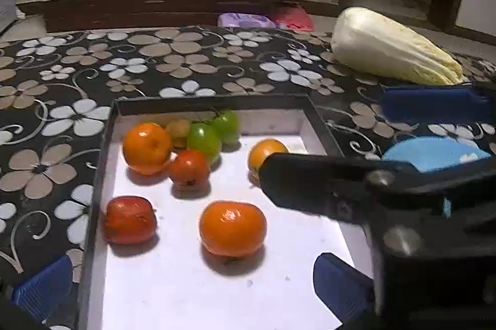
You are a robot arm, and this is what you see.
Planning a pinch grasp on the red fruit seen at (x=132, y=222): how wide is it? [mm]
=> Close to 33 millimeters.
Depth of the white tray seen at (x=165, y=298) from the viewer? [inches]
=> Estimated at 8.5 inches.
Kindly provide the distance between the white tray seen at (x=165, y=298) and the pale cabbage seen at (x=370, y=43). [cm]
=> Somewhere around 39.3 centimeters.
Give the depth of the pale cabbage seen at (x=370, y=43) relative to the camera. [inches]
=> The depth is 16.4 inches.
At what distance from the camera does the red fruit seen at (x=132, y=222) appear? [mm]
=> It's roughly 230 millimeters from the lens.
